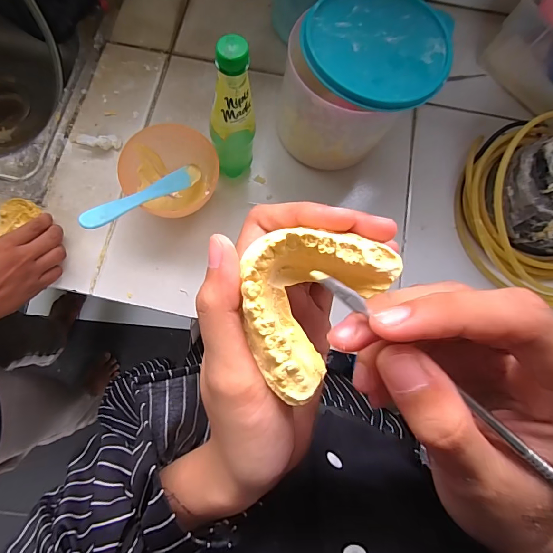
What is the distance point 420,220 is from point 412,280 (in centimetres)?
8.5

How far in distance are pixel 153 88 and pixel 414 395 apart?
1.830 ft

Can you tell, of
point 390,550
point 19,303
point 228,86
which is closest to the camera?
point 390,550

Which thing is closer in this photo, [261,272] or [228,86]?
[261,272]

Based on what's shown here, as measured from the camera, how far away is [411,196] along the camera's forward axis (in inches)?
20.98

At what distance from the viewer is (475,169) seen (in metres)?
0.499

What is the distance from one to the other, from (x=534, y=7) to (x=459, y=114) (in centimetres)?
14.9

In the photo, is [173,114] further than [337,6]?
Yes

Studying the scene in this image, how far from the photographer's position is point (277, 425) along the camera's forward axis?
6.00 inches

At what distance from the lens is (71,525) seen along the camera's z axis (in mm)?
251

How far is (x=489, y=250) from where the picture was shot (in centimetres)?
49.9

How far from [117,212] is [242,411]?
1.007 ft

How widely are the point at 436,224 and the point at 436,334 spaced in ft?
1.474

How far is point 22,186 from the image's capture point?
0.460 meters

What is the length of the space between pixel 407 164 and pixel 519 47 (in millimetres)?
227

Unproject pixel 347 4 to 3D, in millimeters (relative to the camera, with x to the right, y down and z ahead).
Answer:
(80, -314, 386)

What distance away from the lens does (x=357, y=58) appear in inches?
14.78

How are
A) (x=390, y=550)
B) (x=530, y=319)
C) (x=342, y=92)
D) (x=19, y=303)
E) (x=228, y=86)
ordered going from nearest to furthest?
(x=530, y=319) → (x=390, y=550) → (x=228, y=86) → (x=342, y=92) → (x=19, y=303)

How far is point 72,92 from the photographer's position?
0.491m

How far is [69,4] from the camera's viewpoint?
1.620ft

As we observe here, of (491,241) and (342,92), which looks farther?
(491,241)

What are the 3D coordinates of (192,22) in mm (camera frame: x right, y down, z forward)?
(-141, -428, 537)

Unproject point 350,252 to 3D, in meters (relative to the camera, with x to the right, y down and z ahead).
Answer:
(0.028, -0.011, 0.146)
